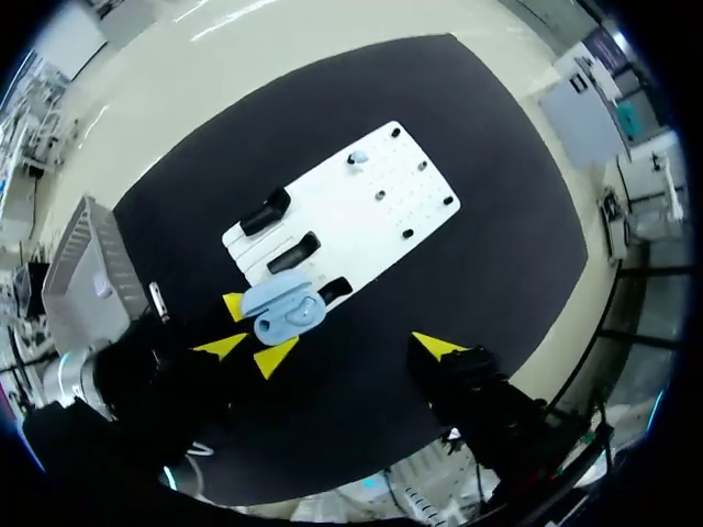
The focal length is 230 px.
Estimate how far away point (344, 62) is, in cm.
30.1
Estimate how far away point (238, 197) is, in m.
0.281
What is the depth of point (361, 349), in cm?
28.2
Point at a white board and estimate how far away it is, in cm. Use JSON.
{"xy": [359, 227], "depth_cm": 28.6}
